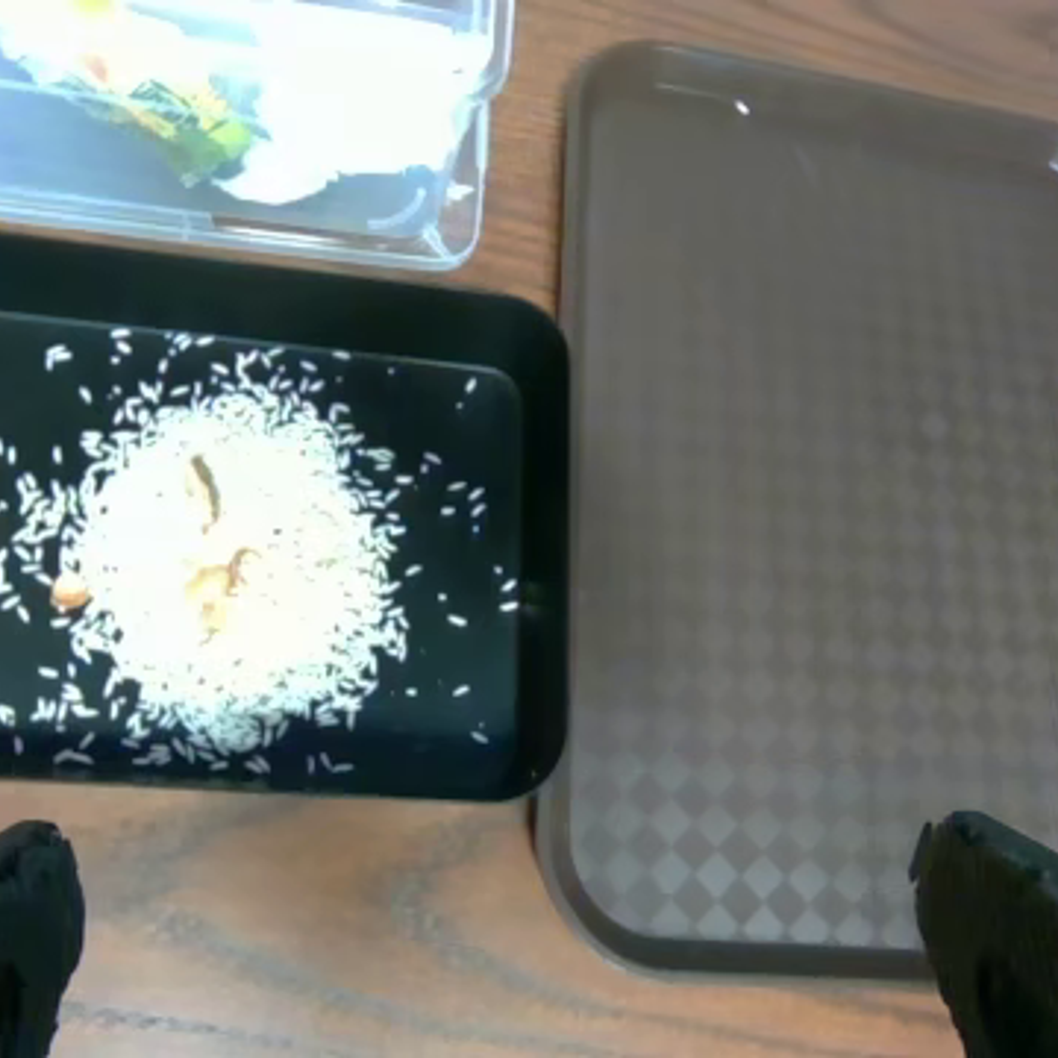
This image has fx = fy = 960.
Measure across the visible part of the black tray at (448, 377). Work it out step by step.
Actual size: about 18.8 cm
Edge pixels: (104, 778), (131, 253)
Size in pixels = sqrt((131 - 104)^2 + (778 - 253)^2) = 526 px
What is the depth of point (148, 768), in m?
0.324
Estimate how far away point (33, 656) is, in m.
0.328
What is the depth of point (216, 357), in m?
0.377
